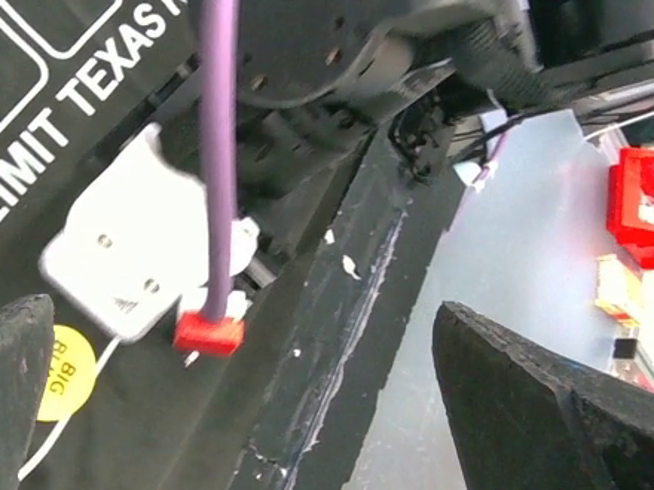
Estimate the distance between the camera and the spot at pixel [118, 25]. I need it in millimeters. A rough figure will do. Say it as you would aloud. Answer: three hundred eighty-eight millimetres
please estimate depth for the spot at pixel [27, 80]
I need it in millimeters. A rough figure will do. Say it as you would aloud. Answer: three hundred forty millimetres
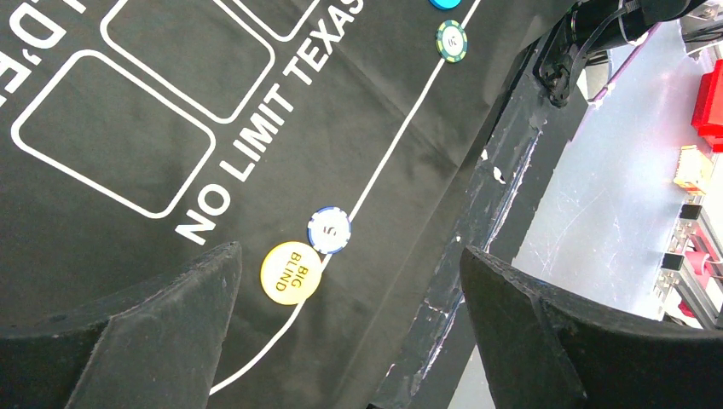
Estimate the distance between the camera and the spot at pixel [631, 29]. I need it in millimeters. A rough figure will do. Say it as you would aloud. Answer: three hundred ninety-eight millimetres
please estimate depth for the spot at pixel [339, 173]
I need it in millimeters. A rough figure will do. Say it as you would aloud. Answer: three hundred thirteen millimetres
